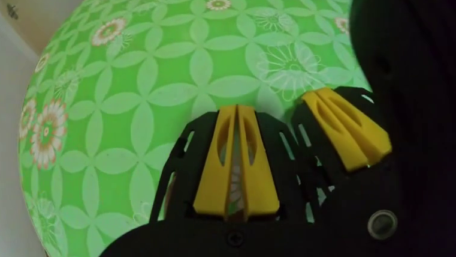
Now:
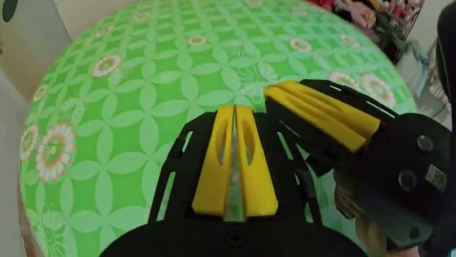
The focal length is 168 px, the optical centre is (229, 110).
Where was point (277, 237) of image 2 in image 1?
on the gripper
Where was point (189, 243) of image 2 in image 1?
on the gripper
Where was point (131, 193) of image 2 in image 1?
[118, 198]
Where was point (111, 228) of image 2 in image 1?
[97, 230]
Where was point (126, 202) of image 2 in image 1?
[113, 207]
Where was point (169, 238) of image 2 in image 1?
on the gripper
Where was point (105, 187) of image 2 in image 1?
[92, 185]
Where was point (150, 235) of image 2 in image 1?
on the gripper
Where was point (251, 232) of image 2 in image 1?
on the gripper
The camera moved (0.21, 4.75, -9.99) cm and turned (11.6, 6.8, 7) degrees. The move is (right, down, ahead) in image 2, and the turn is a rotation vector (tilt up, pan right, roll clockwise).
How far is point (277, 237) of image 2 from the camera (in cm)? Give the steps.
Match in image 1: it moves with the camera, so can't triangulate
Depth by eye ~ 4.6 cm
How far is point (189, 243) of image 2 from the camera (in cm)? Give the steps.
Match in image 1: it moves with the camera, so can't triangulate
Depth by eye ~ 4.5 cm
